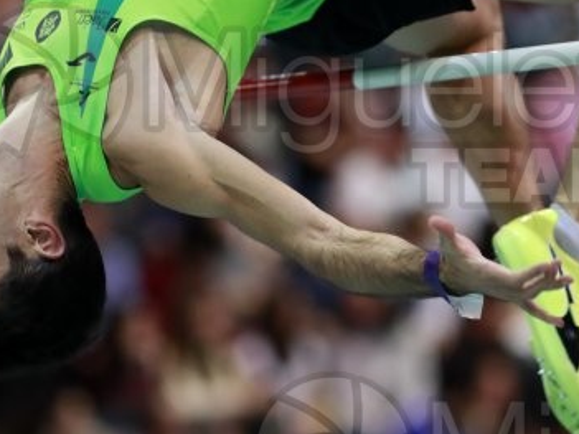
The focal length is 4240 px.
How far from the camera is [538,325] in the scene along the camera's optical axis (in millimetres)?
10570

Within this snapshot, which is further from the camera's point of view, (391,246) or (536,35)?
(536,35)

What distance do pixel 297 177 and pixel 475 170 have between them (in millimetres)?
10460

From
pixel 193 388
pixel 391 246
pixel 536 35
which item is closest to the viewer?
pixel 391 246

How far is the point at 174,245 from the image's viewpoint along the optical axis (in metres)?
20.8

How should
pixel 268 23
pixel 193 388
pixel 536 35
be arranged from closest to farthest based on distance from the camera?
pixel 268 23
pixel 193 388
pixel 536 35

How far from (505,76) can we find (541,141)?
33.8ft

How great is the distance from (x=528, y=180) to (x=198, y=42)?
227 cm

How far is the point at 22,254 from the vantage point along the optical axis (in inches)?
378

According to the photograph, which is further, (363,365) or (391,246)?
(363,365)

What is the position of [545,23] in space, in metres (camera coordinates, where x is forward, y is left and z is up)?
(25.32, -1.53, 1.15)

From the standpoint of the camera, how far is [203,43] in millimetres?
9697

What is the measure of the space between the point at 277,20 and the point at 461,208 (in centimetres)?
1075

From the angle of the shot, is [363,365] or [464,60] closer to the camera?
[464,60]

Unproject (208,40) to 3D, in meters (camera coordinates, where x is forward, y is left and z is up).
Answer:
(9.69, 0.18, 0.40)

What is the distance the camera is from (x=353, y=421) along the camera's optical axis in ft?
60.7

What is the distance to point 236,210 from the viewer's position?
357 inches

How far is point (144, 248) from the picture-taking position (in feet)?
68.2

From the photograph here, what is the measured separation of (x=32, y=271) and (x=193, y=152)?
0.67 meters

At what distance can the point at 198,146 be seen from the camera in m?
9.12

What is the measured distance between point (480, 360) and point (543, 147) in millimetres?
2881

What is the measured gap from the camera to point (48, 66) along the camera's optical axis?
973cm

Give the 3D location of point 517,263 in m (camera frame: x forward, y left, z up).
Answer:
(10.33, -0.55, -0.11)
